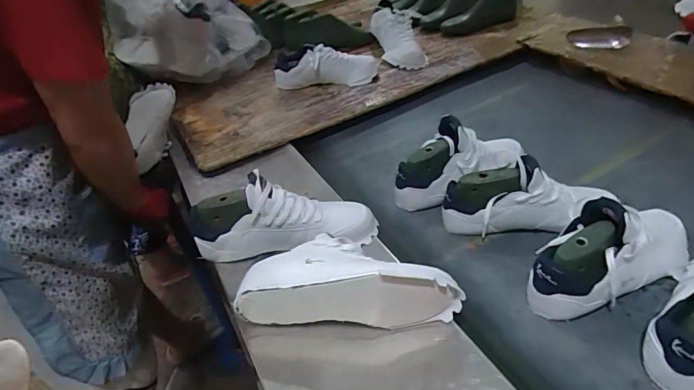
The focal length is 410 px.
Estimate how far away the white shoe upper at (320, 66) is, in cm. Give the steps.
Opposite edges: (274, 68), (378, 62)
Real size across the view ≈ 28.0 cm
Apparent size = √((378 - 274)² + (68 - 62)²) = 104 px
Depth = focal length · real size / apparent size = 410 · 28.0 / 104 = 110.4 cm
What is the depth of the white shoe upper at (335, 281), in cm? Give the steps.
Opposite edges: (239, 287), (466, 296)
Real size across the view ≈ 29.8 cm
Apparent size = √((466 - 239)² + (296 - 287)²) = 227 px
Depth = focal length · real size / apparent size = 410 · 29.8 / 227 = 53.8 cm
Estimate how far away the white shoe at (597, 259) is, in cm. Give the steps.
Opposite edges: (527, 301), (683, 224)
Real size across the view ≈ 23.6 cm
Apparent size = √((683 - 527)² + (301 - 224)²) = 174 px
Depth = focal length · real size / apparent size = 410 · 23.6 / 174 = 55.6 cm
